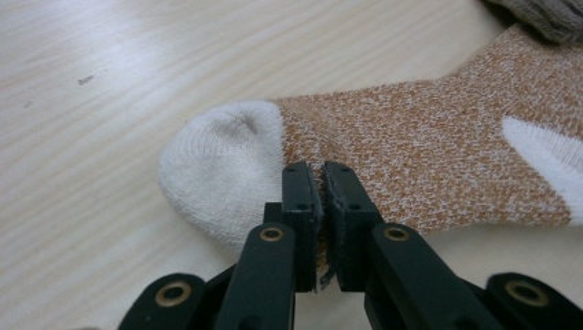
In this photo, of point [288, 248] and point [63, 230], the one closer to the camera is point [288, 248].
The Euclidean distance from point [151, 250] to point [72, 272] measures 35 millimetres.
The real-world distance between point [32, 84] and point [63, 230] is approximately 103 millimetres.
From the lens, point [446, 112] is about 161 millimetres away.
Measured from the camera, point [327, 301] is 127 millimetres away.
